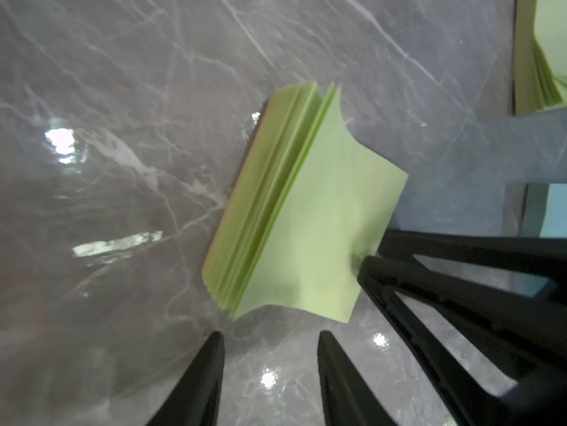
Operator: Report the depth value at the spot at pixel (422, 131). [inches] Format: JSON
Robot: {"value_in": 5.3}
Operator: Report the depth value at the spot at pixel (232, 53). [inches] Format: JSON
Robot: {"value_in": 3.7}
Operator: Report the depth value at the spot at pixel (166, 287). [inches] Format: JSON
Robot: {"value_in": 3.9}
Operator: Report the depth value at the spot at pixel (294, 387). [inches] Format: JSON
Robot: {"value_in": 5.1}
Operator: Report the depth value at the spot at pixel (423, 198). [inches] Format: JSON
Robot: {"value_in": 5.5}
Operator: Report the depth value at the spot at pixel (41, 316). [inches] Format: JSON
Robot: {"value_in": 3.3}
